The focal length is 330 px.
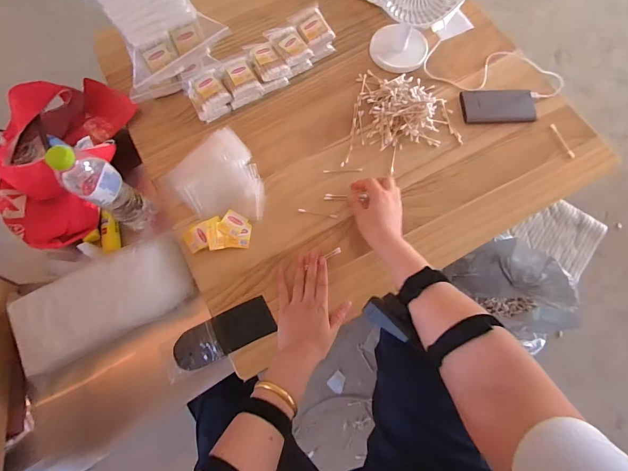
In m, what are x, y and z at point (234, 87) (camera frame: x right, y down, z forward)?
(-0.148, -0.272, 0.596)

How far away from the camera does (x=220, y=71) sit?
0.61 meters

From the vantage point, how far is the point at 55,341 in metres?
0.50

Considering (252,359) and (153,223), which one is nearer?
(252,359)

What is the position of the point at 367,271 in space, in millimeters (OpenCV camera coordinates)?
(87, 58, 558)

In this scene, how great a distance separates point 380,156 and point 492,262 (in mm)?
548

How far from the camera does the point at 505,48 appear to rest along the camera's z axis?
2.253ft

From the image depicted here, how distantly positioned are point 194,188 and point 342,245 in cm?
27.4

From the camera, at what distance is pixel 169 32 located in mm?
513

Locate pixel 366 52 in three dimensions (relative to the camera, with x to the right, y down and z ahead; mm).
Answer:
(107, -377, 680)

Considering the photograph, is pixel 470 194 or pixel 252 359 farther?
pixel 470 194

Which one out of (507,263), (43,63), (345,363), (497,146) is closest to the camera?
(497,146)

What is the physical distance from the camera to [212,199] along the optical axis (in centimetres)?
57.3

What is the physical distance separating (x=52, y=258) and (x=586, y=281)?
4.732ft

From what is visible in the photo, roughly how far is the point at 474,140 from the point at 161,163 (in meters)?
0.58

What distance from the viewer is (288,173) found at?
23.94 inches

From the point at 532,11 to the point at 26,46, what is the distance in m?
2.21

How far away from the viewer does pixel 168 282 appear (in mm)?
577

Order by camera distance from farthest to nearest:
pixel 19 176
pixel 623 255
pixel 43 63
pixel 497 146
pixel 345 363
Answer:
pixel 43 63 → pixel 623 255 → pixel 345 363 → pixel 497 146 → pixel 19 176

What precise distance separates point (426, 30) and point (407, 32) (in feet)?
0.25

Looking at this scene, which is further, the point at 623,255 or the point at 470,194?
the point at 623,255

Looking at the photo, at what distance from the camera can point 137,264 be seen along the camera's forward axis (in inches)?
21.89

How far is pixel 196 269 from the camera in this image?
554mm
